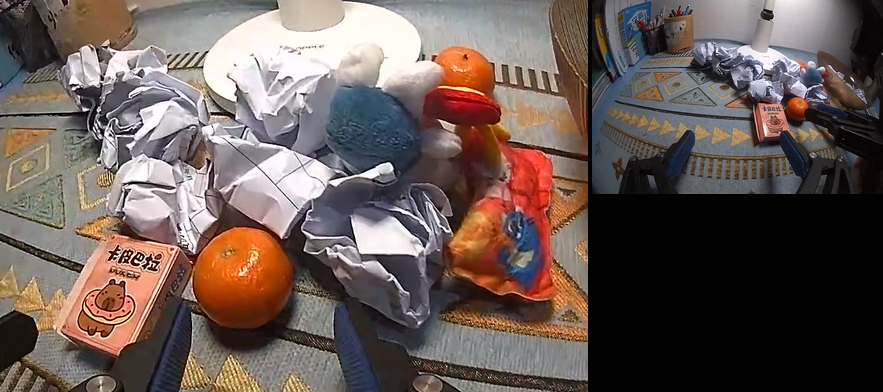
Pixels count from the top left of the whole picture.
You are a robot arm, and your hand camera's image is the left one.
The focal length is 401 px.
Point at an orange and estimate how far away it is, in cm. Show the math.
Pixel: (243, 276)
Edge pixels: (198, 304), (286, 252)
Apparent span = sqrt((286 - 198)^2 + (304 - 252)^2) = 102 px
True span: about 3.9 cm
Distance = focal length * true span / apparent span = 401 * 3.9 / 102 = 15.3 cm
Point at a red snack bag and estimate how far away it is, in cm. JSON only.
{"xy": [508, 240], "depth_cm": 12.8}
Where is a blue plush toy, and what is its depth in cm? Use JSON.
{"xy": [375, 127], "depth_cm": 12.8}
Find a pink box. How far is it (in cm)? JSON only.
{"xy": [125, 295], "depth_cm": 16.1}
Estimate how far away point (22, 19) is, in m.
0.399
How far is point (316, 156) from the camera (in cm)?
16.8
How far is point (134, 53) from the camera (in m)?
0.262
